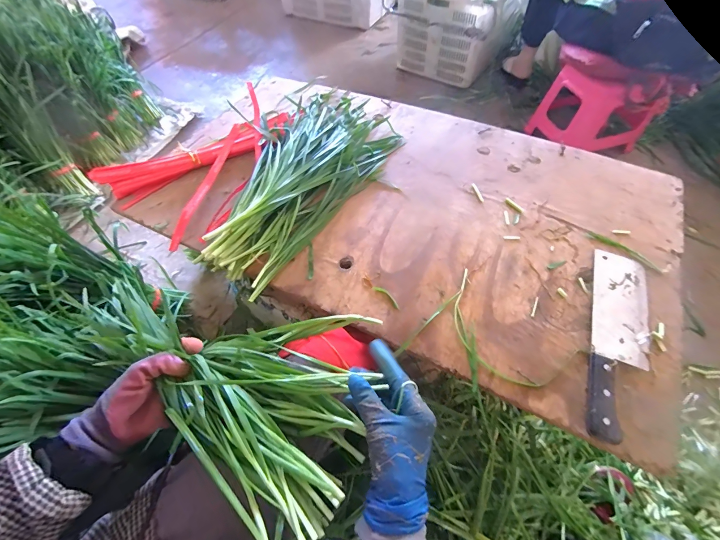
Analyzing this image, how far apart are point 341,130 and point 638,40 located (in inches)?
37.92

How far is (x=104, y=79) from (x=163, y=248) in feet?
2.276

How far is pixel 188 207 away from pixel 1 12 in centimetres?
113.0

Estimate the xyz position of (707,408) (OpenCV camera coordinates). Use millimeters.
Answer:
(805, 321, 727)

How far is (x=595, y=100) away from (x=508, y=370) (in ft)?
3.701

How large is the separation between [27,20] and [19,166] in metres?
0.475

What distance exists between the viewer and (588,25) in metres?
1.017

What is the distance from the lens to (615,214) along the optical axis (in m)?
0.524

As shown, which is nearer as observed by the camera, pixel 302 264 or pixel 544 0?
pixel 302 264

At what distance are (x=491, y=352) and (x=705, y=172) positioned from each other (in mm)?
1432

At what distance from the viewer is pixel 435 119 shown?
0.684 metres

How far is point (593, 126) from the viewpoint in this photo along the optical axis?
107.8cm

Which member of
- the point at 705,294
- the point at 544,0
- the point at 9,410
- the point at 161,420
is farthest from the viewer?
the point at 544,0

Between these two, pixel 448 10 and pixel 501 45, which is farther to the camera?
pixel 501 45

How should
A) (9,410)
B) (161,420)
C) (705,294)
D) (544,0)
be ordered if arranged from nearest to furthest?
(161,420), (9,410), (705,294), (544,0)

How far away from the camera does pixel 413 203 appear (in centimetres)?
54.7

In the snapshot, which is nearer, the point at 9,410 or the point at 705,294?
the point at 9,410

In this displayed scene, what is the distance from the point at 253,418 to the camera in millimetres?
326

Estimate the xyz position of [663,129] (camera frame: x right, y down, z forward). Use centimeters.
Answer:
(124.0, -57.6, 128.2)

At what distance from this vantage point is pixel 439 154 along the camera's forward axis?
0.612m

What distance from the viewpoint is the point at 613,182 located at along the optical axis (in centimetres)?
56.3

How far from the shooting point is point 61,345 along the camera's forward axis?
0.460 m

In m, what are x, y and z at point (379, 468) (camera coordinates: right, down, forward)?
(0.018, 0.177, 0.281)
